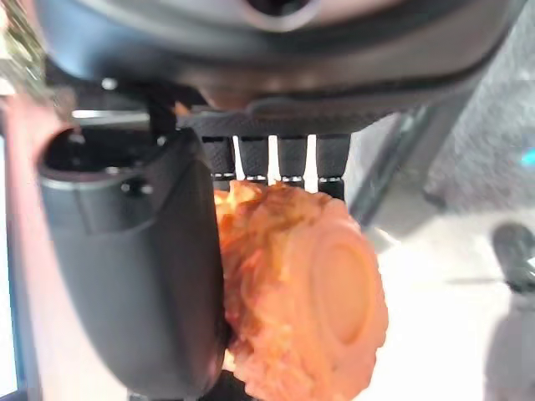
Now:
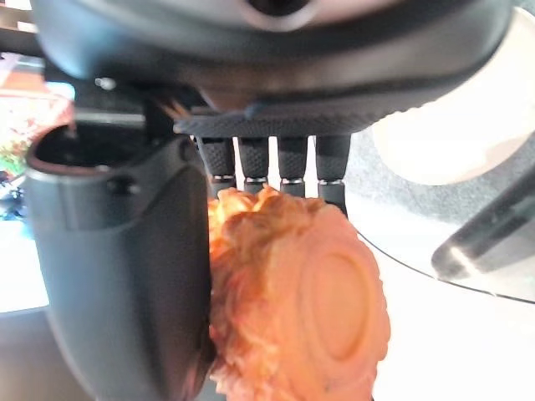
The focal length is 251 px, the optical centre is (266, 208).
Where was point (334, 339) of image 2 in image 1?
moved
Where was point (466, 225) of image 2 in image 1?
hidden
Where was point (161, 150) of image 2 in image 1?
on the gripper
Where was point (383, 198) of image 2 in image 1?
hidden
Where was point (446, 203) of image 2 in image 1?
hidden
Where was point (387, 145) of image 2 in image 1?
hidden
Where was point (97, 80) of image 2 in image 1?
moved
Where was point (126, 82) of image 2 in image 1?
on the gripper
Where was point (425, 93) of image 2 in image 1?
on the gripper
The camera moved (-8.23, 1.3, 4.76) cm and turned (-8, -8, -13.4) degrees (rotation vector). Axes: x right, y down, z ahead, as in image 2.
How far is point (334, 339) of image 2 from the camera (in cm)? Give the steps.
Same point in image 1: it moved, so can't triangulate
Depth by eye ≈ 8.2 cm
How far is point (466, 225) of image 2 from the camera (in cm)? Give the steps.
Same point in image 1: hidden, so can't triangulate
Depth by eye ≈ 27.7 cm
